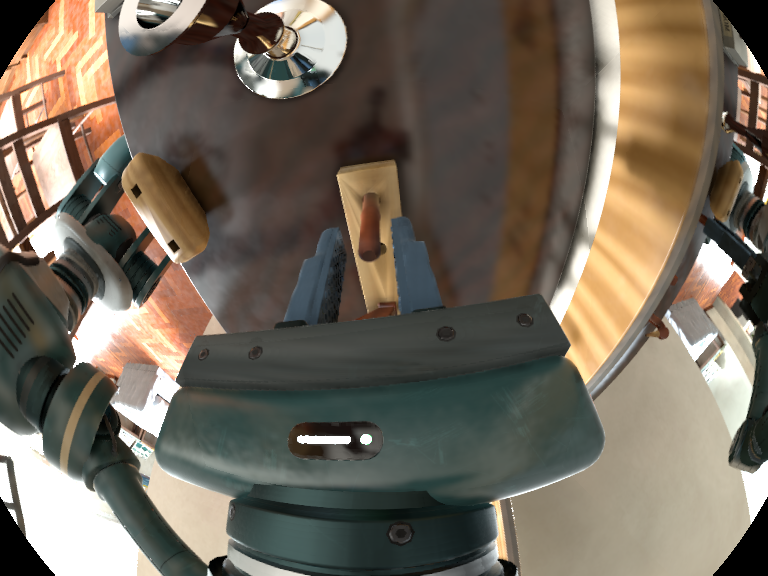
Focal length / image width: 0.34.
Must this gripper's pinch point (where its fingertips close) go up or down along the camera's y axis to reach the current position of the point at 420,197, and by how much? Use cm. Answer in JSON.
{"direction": "up", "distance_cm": 4.8}

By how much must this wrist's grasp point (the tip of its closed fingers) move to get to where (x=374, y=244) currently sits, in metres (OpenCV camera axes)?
(0.004, 0.007, -0.016)

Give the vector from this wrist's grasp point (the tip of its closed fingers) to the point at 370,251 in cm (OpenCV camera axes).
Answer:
(0.2, 1.1, -1.7)

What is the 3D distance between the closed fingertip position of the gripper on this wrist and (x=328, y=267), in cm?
4.4

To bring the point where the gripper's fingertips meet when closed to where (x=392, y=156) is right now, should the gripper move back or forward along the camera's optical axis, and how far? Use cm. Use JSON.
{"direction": "forward", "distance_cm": 4.2}

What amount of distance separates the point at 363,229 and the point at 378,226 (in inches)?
0.43

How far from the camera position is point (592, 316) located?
0.18 metres

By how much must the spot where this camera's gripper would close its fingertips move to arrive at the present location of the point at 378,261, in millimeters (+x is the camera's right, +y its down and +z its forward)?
(4, 6, 82)

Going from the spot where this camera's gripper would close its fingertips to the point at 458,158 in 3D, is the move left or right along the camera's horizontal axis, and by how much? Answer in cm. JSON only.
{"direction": "right", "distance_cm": 7.0}

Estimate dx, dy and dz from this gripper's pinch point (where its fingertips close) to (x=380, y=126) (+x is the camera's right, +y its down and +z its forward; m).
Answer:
(0.007, -0.094, 0.026)

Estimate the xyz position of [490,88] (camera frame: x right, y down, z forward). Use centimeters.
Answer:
(8.3, -15.5, 15.1)

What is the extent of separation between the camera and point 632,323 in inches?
5.22

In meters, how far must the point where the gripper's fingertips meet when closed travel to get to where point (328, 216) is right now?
0.09

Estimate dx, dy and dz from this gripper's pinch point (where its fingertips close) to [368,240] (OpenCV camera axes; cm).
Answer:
(0.1, 0.5, -1.4)

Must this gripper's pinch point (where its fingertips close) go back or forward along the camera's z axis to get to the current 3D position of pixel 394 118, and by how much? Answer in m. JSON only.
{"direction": "forward", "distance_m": 0.022}

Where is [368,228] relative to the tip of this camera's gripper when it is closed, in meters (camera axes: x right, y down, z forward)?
(0.001, -0.004, -0.004)

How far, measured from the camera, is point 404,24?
0.395 ft

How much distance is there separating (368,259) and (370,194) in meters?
0.08

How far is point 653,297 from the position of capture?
11.6 cm
